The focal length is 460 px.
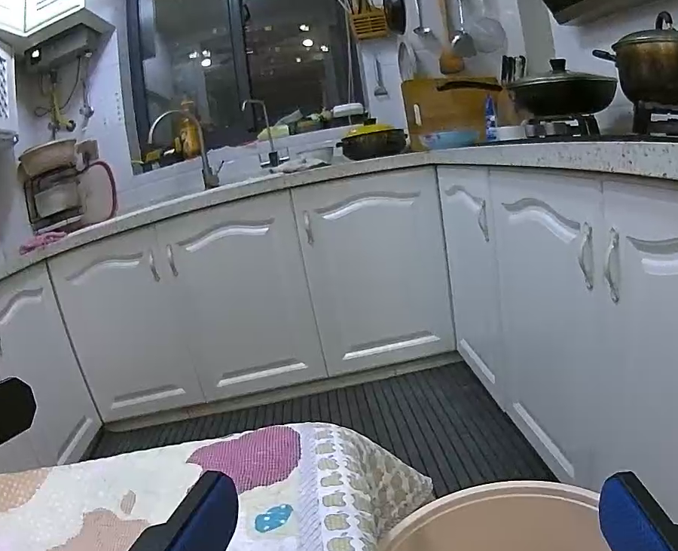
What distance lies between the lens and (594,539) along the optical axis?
0.343 meters

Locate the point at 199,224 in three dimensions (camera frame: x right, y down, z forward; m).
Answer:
(-0.454, -0.172, 1.461)

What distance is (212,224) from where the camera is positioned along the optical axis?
4.804 feet

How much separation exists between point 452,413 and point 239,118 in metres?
1.569

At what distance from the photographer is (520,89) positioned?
1107mm

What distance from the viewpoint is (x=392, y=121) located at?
194.1 cm

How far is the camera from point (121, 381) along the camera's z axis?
1.564 meters

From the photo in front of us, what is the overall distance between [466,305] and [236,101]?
1.409 metres

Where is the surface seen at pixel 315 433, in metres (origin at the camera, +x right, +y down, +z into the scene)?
(-0.026, 0.158, 0.452)

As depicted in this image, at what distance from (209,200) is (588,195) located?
114.0 centimetres

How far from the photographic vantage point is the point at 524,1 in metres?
1.455

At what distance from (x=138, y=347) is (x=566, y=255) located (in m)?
1.399

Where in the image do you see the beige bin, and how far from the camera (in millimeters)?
(559, 503), 370 millimeters

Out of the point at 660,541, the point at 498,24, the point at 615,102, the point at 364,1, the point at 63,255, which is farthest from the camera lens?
the point at 364,1

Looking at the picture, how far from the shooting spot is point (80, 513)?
380 millimetres

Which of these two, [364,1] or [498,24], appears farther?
[364,1]

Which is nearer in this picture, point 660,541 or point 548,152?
point 660,541

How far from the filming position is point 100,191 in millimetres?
1917
